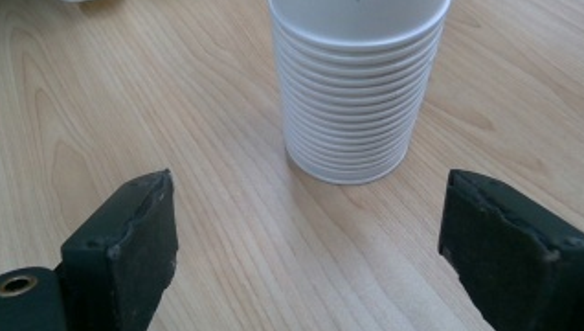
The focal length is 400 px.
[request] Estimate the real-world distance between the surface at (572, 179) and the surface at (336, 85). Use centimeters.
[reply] 14.6 cm.
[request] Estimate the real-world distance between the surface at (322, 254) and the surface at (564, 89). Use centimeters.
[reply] 18.4 cm.
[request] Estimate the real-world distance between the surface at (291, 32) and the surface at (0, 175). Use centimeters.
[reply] 21.0 cm.
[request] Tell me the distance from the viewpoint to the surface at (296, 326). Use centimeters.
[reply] 18.1 cm.
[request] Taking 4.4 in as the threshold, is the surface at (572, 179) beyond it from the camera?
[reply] Yes.
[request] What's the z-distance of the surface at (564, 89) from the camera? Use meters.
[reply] 0.250 m.
